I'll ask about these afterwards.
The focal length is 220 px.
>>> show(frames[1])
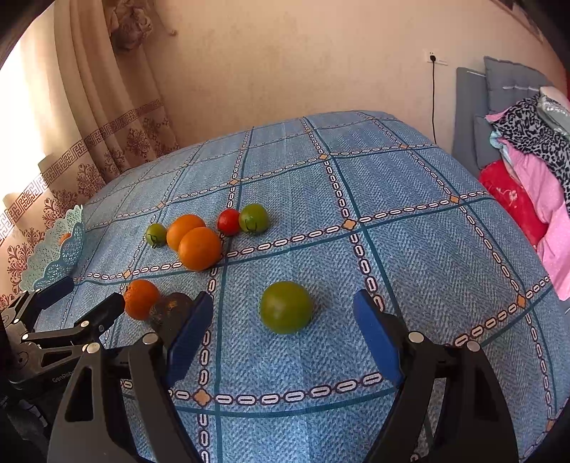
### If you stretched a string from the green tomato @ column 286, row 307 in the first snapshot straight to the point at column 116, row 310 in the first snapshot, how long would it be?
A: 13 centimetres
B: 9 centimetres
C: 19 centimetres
A

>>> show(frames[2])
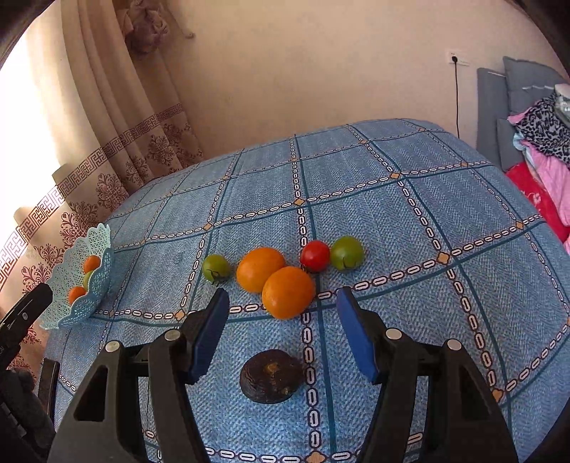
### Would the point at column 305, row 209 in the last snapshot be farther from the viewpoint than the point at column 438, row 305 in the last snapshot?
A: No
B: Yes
B

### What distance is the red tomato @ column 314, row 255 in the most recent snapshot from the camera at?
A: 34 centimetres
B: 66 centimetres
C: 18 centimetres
C

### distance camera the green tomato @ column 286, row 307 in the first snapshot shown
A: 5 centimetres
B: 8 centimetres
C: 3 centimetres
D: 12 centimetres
D

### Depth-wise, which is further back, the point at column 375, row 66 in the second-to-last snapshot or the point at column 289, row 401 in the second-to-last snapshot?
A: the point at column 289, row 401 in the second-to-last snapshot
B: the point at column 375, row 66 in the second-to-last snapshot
B

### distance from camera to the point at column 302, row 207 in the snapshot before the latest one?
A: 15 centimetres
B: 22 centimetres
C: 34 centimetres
B

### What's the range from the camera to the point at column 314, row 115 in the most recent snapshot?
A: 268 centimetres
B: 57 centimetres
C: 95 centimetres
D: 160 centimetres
C

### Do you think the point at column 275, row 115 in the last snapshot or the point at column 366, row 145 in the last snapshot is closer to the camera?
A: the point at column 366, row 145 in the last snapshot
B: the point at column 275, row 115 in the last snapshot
A

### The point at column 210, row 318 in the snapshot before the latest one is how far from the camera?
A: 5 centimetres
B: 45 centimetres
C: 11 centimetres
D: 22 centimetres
C

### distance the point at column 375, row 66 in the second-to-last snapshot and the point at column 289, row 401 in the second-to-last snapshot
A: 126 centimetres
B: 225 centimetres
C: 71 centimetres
A

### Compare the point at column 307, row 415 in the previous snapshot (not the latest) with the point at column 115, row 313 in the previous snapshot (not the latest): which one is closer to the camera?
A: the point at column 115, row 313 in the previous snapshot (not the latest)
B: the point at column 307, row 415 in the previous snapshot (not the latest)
B

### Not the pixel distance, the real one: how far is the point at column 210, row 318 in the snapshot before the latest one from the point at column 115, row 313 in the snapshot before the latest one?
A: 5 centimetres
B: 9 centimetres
B

